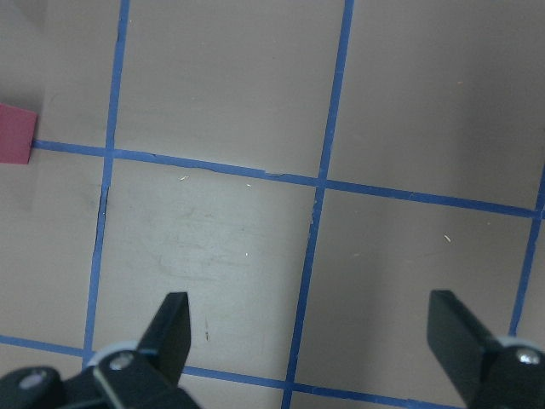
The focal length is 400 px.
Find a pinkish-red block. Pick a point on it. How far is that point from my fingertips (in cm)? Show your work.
Where the fingertips would meet: pixel (308, 300), depth ~ 15.9 cm
Pinkish-red block: pixel (18, 123), depth ~ 41.8 cm
Forward = object depth - fingertip depth = 41.8 - 15.9 = 25.9 cm
Right of the fingertips ~ -28.7 cm
Down from the fingertips ~ -12.3 cm
Total distance = sqrt(forward**2 + right**2 + down**2) = sqrt(25.9**2 + (-28.7)**2 + (-12.3)**2) = 40.6 cm
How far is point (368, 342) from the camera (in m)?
0.454
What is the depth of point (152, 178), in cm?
44.6
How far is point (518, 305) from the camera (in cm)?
44.4
